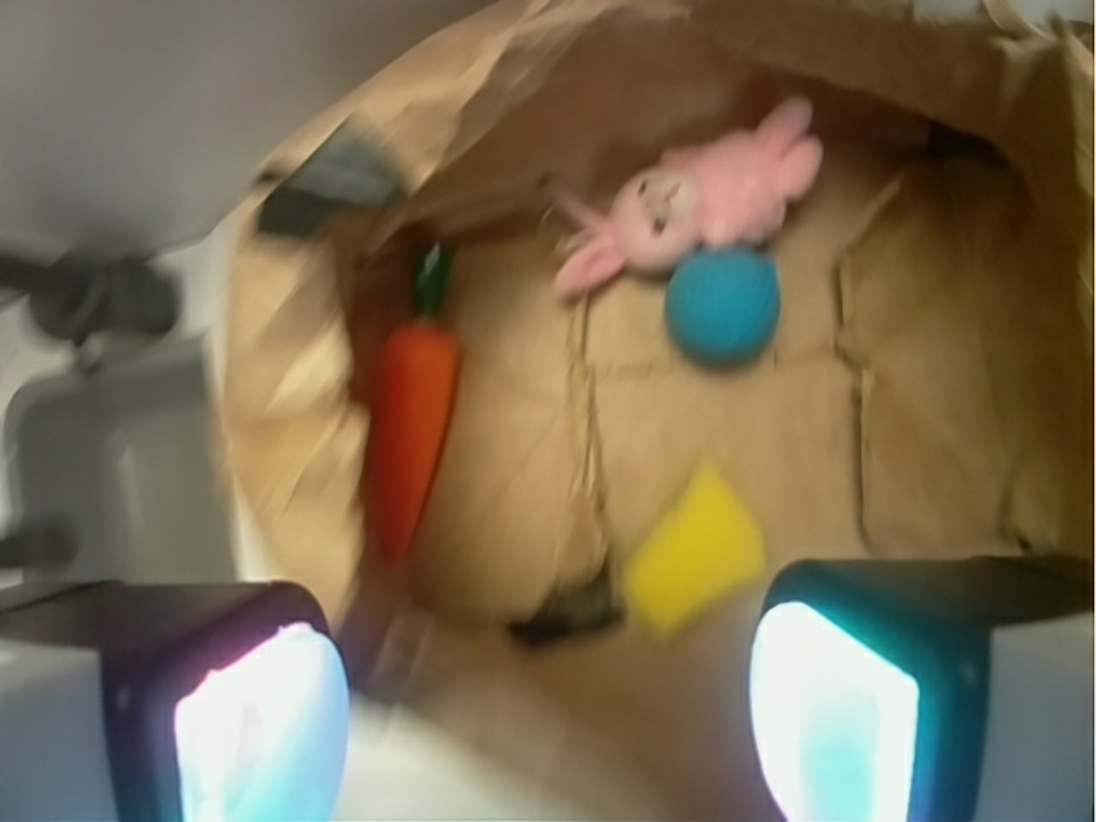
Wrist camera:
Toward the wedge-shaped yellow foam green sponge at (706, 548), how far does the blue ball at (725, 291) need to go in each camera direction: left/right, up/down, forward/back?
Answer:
left: 4mm, down: 91mm, forward: 9mm
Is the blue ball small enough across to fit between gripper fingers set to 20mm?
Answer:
nope
